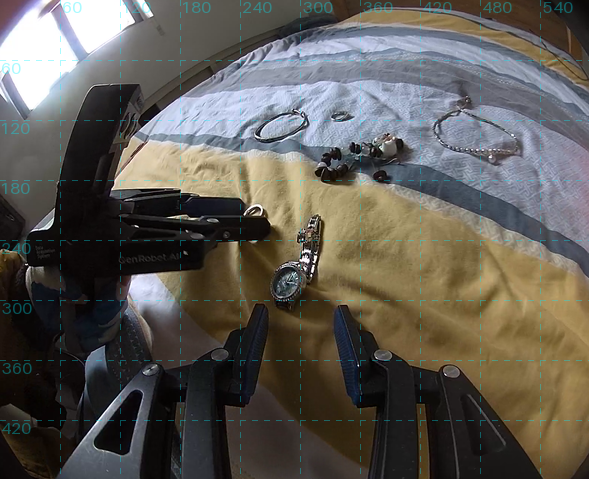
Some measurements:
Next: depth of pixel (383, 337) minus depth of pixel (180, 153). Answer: -22.7cm
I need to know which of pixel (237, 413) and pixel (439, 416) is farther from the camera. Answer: Pixel (237, 413)
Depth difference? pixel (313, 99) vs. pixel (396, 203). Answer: 13.4cm
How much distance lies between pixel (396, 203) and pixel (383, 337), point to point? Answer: 8.9cm
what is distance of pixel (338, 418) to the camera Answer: 8.8cm
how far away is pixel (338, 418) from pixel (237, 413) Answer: 5.7cm
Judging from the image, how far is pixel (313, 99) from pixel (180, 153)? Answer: 22.3cm
